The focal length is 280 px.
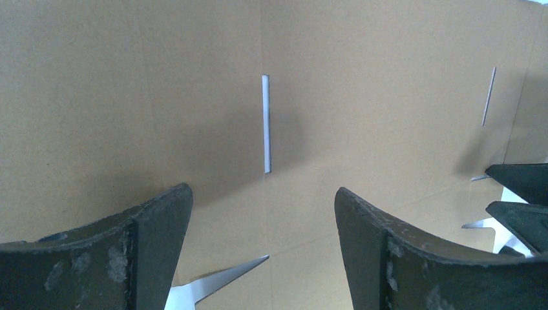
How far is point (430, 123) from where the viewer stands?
0.786ft

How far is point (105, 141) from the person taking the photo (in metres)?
0.125

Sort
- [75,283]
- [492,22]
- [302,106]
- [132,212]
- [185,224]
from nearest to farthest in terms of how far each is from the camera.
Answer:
1. [75,283]
2. [132,212]
3. [185,224]
4. [302,106]
5. [492,22]

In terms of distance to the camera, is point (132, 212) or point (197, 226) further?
point (197, 226)

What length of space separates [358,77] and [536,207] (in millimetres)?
189

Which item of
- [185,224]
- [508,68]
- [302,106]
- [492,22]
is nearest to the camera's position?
[185,224]

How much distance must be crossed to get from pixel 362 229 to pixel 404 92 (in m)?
0.152

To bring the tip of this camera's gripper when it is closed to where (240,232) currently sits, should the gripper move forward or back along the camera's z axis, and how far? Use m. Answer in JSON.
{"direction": "forward", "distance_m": 0.024}

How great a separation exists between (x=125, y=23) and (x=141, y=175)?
0.069 metres

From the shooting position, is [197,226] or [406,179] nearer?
[197,226]

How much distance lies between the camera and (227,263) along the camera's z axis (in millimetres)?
175

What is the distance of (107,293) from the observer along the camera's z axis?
0.247 ft

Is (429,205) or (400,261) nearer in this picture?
(400,261)

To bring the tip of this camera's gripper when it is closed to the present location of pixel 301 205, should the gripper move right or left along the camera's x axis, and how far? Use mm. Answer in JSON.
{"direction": "right", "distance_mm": 26}

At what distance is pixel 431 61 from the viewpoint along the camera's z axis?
0.219 meters

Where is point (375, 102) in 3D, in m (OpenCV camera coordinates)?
(0.074, -0.039, 0.201)

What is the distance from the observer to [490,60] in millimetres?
259

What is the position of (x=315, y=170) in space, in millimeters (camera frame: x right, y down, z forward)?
(29, 10, 190)

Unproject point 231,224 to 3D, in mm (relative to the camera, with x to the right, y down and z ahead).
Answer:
(-25, 41, 169)

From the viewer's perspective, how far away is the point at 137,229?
9.1cm

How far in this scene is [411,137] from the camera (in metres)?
0.232

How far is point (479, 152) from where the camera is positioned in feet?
0.967

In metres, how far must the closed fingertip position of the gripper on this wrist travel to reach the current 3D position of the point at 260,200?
0.027

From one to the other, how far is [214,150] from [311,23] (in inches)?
3.59

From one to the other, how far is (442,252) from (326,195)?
0.136 meters

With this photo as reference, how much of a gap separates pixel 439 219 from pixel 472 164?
6.9 cm

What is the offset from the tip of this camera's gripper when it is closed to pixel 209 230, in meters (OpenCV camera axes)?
(-0.031, 0.026, 0.013)
